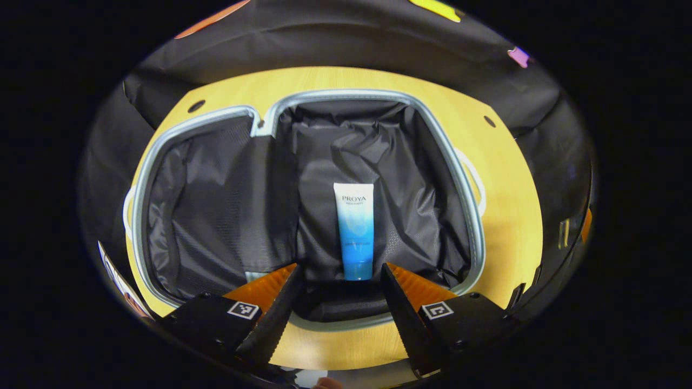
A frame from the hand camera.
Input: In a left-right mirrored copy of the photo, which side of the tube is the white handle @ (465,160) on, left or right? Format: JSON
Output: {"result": "left"}
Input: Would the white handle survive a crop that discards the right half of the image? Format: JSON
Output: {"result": "no"}
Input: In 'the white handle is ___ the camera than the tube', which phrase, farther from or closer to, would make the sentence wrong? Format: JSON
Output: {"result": "closer to"}
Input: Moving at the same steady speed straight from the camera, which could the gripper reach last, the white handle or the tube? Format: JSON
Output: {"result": "the white handle"}
